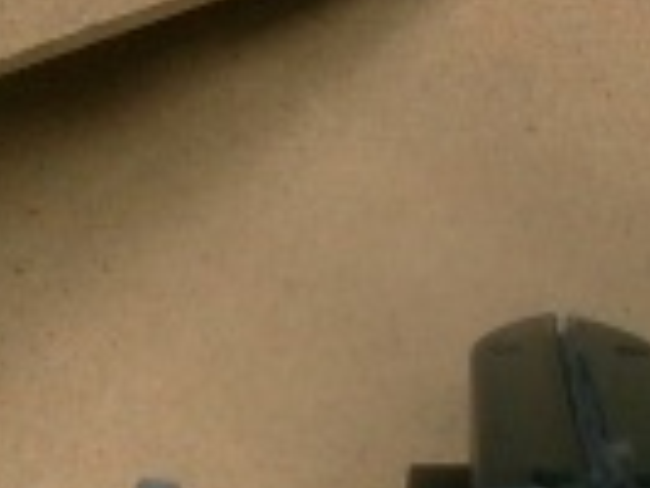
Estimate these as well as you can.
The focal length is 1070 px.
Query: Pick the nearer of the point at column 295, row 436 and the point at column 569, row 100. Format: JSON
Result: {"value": "point at column 295, row 436"}
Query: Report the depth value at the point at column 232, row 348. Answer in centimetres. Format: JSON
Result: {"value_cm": 14.9}
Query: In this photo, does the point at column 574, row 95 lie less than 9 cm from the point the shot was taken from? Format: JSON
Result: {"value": false}
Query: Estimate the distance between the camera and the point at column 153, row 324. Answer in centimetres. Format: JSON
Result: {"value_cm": 15.3}
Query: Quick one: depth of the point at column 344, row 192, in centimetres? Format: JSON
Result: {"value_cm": 16.5}
